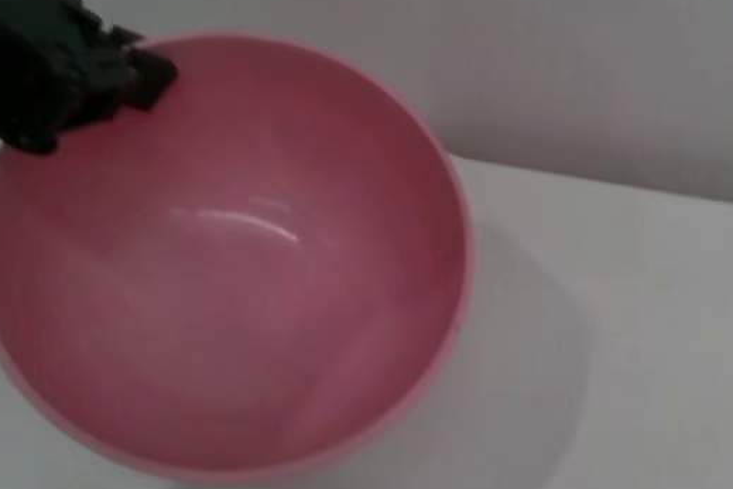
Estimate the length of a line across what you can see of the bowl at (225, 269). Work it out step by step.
Actual size ≈ 16.4 cm
Edges: (27, 395), (423, 130)
Size in pixels = √((423 - 27)² + (395 - 130)²) = 476 px
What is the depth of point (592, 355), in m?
0.396
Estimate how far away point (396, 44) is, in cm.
49.1
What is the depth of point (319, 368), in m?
0.336
